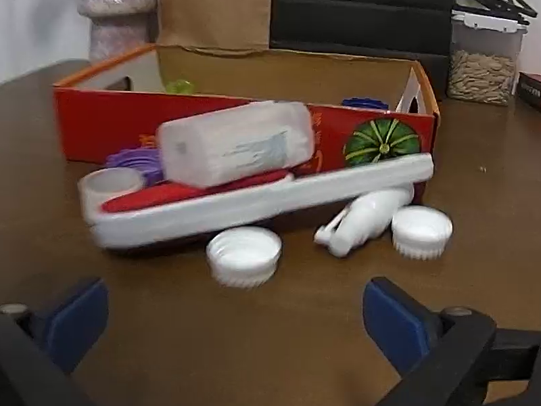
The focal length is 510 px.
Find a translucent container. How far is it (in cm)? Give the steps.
Pixel: (211, 149)
Edge pixels: (162, 160), (312, 127)
Size in the image = sqrt((312 - 162)^2 + (160 - 127)^2) = 154 px
True size ≈ 10.0 cm
Depth = focal length * true size / size in the image = 510 * 10.0 / 154 = 33.1 cm
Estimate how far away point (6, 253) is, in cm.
30.8
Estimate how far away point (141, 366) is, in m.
0.224
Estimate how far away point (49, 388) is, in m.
0.065
